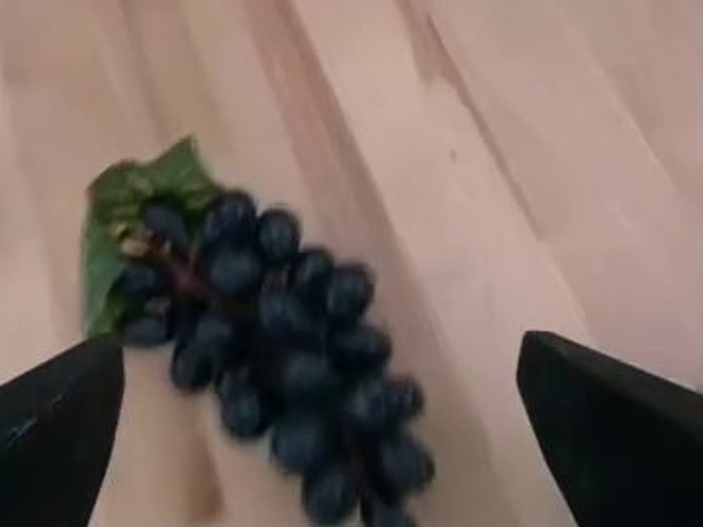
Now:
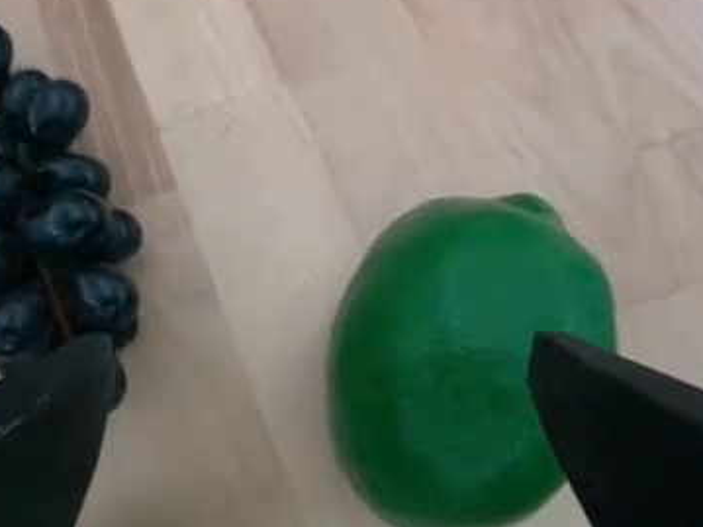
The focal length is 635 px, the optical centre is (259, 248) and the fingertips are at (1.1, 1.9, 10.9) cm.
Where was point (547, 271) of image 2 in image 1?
out of view
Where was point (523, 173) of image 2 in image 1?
out of view
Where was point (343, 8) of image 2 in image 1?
[595, 166]
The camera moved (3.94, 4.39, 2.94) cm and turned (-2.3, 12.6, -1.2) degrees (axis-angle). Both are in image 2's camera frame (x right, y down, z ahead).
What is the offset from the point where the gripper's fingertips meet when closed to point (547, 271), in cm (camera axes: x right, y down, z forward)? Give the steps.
Match in image 1: out of view, so can't triangulate
Depth by eye ≈ 13.8 cm
Right of the camera = (x − centre x) × depth / focal length = (547 − 259) × 13.8 / 635 = 6.3 cm
Down from the camera = (y − centre y) × depth / focal length = (271 − 248) × 13.8 / 635 = 0.5 cm
Offset = (right, down, depth) − fingertips = (6.3, 0.5, 13.8) − (1.1, 1.9, 10.9) = (5.2, -1.4, 2.9) cm
Between the fingers? no
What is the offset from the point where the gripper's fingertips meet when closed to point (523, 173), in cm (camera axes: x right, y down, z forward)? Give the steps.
Match in image 1: out of view, so can't triangulate
Depth by eye ≈ 19.9 cm
Right of the camera = (x − centre x) × depth / focal length = (523 − 259) × 19.9 / 635 = 8.3 cm
Down from the camera = (y − centre y) × depth / focal length = (173 − 248) × 19.9 / 635 = -2.4 cm
Offset = (right, down, depth) − fingertips = (8.3, -2.4, 19.9) − (1.1, 1.9, 10.9) = (7.2, -4.3, 9.0) cm
Between the fingers? no
